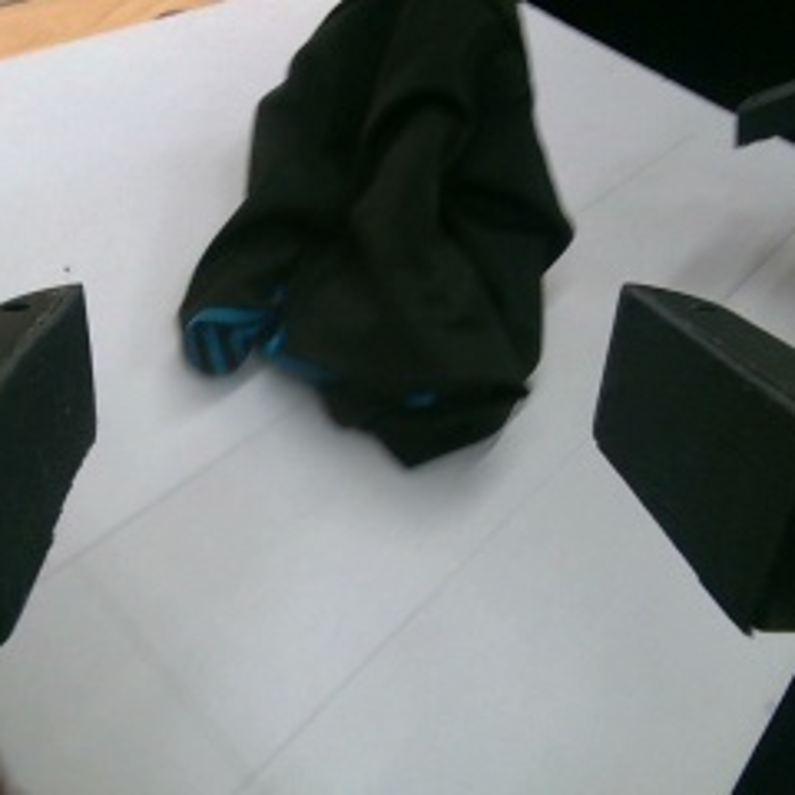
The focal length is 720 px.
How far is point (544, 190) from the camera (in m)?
0.33
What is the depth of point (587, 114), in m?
0.49
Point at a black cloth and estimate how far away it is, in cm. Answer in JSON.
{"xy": [385, 246], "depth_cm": 27.1}
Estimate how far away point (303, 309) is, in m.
0.29
